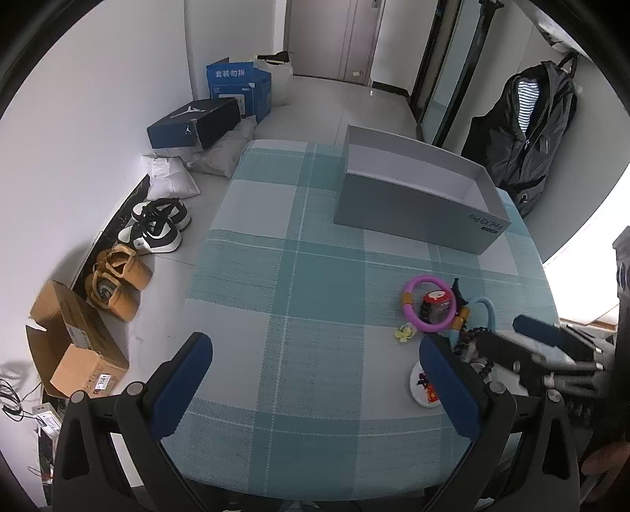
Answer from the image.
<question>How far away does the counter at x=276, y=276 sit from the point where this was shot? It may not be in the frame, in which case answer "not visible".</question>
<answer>199 mm</answer>
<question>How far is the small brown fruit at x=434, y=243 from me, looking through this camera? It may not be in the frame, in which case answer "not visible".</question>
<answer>not visible</answer>
